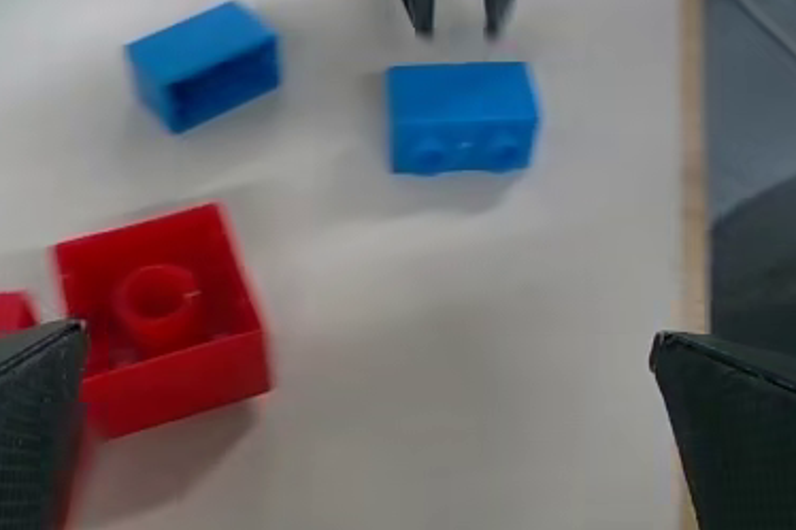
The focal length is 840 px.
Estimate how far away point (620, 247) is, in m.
0.174
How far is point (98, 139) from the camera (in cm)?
20.7
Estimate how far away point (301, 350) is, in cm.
16.3
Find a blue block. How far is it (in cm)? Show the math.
Pixel: (201, 67)
Opposite edges: (139, 95), (275, 36)
Size in the image = √((275 - 139)² + (95 - 36)²) = 148 px
True size ≈ 3.7 cm
Depth = focal length × true size / size in the image = 840 × 3.7 / 148 = 21.0 cm
